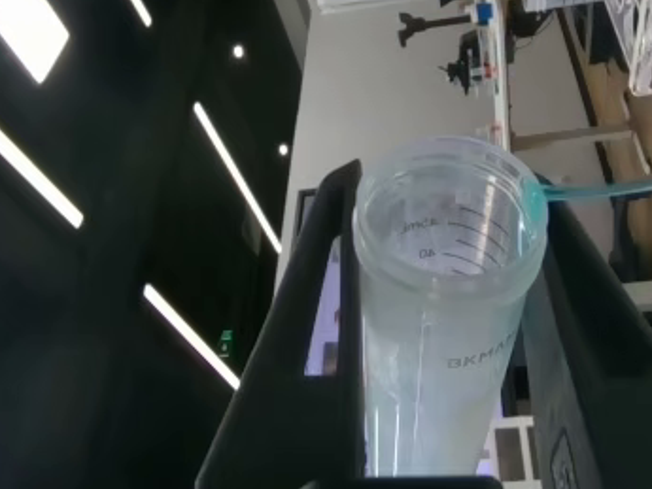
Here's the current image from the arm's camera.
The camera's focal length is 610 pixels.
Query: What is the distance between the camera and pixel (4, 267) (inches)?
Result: Maybe 141.0 in.
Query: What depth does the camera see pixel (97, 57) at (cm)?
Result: The depth is 425.2 cm.
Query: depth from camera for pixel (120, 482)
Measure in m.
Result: 4.100 m.
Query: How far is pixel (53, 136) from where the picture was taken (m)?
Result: Maybe 3.923 m.
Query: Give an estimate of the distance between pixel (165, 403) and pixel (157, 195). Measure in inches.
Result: About 58.4 in, straight-line.
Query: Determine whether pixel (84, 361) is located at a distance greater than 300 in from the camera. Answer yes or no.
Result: No.
